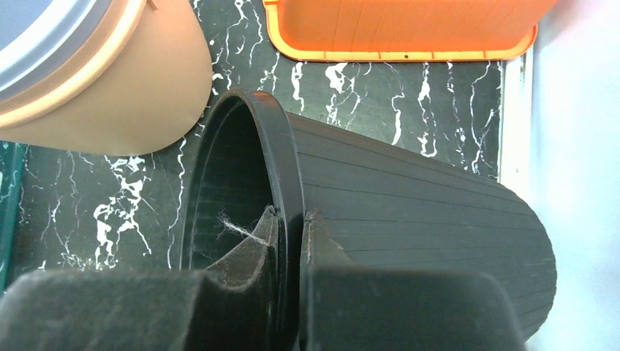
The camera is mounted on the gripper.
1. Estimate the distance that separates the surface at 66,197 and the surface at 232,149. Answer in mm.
309
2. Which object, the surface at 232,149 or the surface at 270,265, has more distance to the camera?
surface at 232,149
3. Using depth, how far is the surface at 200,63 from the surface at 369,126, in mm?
226
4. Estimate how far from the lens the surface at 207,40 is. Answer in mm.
428
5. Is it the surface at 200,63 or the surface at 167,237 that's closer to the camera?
surface at 200,63
